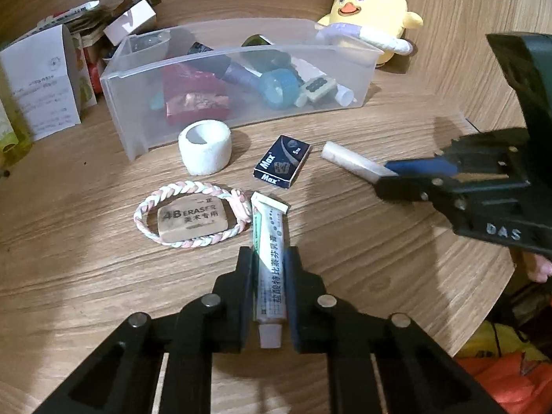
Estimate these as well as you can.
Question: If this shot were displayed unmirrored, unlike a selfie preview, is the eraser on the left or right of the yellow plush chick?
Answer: Left.

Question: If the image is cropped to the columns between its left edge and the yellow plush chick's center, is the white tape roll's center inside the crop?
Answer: Yes.

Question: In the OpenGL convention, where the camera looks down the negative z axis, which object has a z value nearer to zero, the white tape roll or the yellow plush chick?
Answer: The white tape roll.

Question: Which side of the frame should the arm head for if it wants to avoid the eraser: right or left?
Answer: Right.

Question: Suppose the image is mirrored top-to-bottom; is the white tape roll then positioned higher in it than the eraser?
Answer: No.

